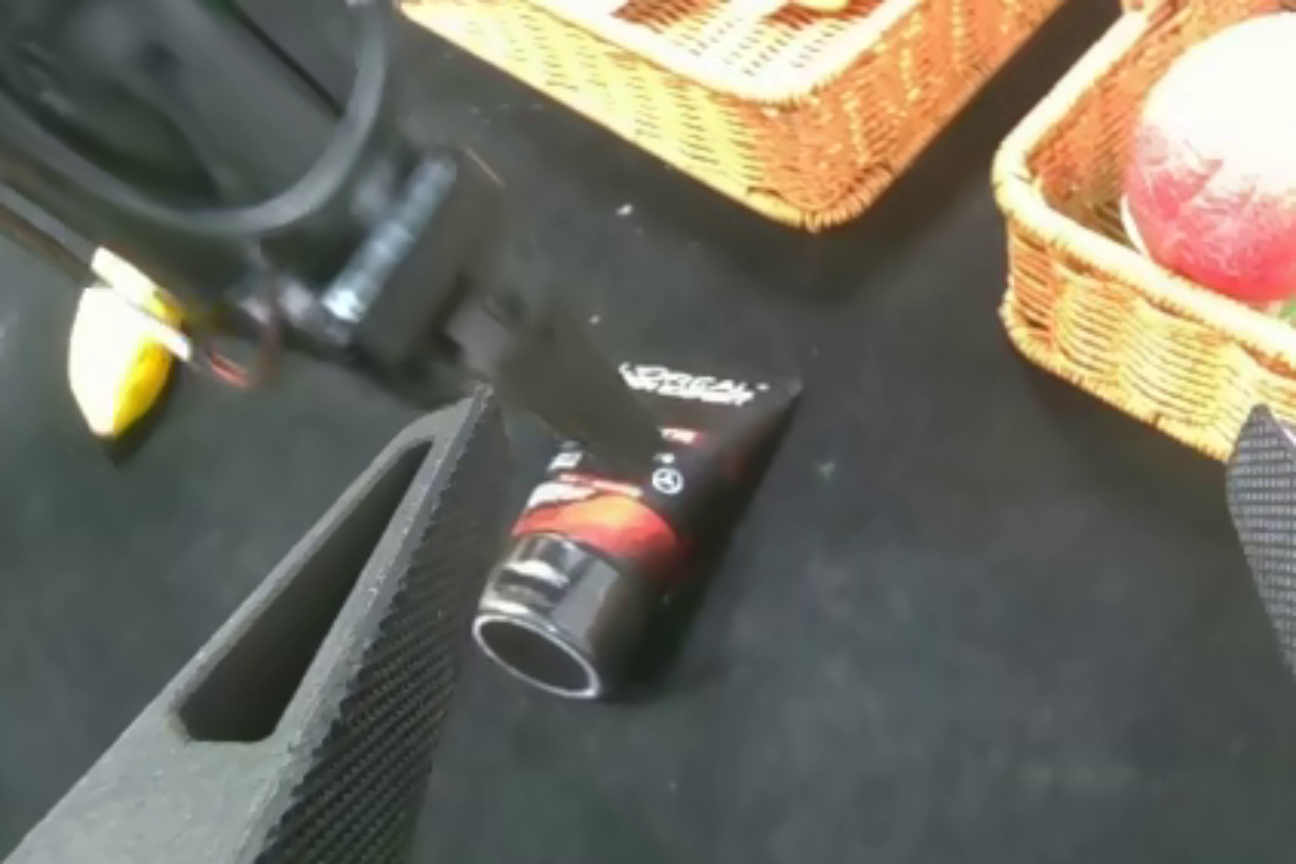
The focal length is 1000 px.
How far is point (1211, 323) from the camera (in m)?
0.25
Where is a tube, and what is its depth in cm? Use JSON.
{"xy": [611, 534], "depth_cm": 29.3}
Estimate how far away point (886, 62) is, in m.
0.35
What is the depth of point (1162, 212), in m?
0.25
